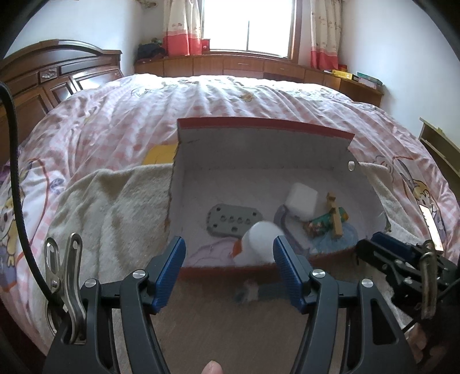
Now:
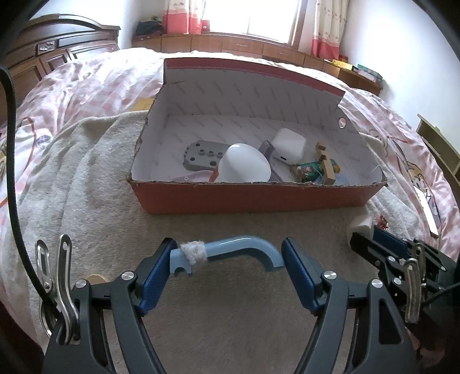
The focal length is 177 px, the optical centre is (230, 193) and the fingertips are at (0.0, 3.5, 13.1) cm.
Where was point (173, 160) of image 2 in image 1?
[196, 225]
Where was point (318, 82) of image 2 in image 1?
[328, 129]
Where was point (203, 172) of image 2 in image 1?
[226, 239]
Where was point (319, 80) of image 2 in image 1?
[329, 128]
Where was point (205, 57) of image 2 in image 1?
[219, 117]
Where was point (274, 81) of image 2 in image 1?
[286, 135]
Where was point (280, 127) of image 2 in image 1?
[293, 180]
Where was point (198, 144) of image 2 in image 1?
[218, 209]
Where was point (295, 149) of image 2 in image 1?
[308, 208]
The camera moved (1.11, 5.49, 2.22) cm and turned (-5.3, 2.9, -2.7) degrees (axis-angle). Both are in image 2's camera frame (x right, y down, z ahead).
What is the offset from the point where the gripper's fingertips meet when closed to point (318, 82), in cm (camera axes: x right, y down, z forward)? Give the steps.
Match in image 1: (328, 129)
Lens distortion: too large to triangulate
Depth by eye ≈ 19.8 cm
Right of the camera ≈ 13.0 cm
Down from the camera ≈ -16.3 cm
From the fingertips = (right, down, depth) - fingertips = (13.0, -16.3, 19.8) - (0.0, 3.5, 13.1) = (13.0, -19.8, 6.7) cm
Is that point where the fingertips would close? no
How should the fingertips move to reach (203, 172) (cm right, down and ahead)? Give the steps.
Match in image 1: (226, 239)
Lens distortion: small
With the camera's turn undone = (226, 239) rotated by (5.3, -2.9, 2.7) degrees = (215, 222)
Parallax in y = 222 - 172 = 50 px
Pixels from centre = 222 - 193 = 29 px
Depth = (focal length * move down - pixels from centre * move ahead) / parallax = (177 * 5.49 - 29 * 2.22) / 50 = (971.73 - 64.38) / 50 = 907.35 / 50 = 18.1 cm
Right of the camera = (x - centre x) * depth / focal length = (203 - 230) * 18.1 / 177 = -2.8 cm
Down from the camera = (y - centre y) * depth / focal length = (172 - 193) * 18.1 / 177 = -2.1 cm
From the fingertips = (right, down, depth) - fingertips = (-2.8, -2.1, 18.1) - (0.0, 3.5, 13.1) = (-2.8, -5.6, 5.0) cm
Is that point where the fingertips would close? no
